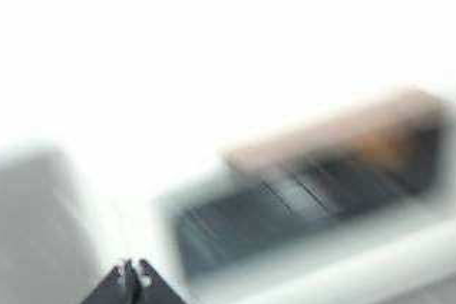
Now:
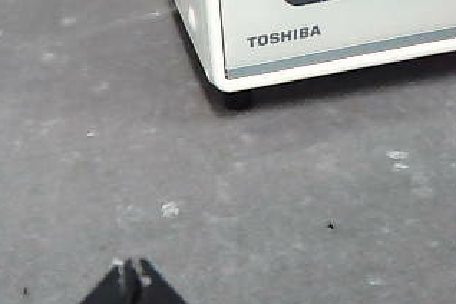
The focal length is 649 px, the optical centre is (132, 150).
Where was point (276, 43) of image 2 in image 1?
out of view
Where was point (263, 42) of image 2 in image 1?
out of view
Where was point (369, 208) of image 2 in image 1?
out of view
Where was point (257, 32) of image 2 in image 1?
out of view
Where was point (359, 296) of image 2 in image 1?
out of view
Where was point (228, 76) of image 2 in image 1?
out of view
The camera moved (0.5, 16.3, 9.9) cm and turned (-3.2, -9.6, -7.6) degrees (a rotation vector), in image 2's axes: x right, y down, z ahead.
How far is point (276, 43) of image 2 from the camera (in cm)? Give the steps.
In image 1: out of view, so can't triangulate
Depth by eye ~ 36.7 cm
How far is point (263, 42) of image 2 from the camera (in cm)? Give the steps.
In image 1: out of view, so can't triangulate
Depth by eye ~ 36.6 cm
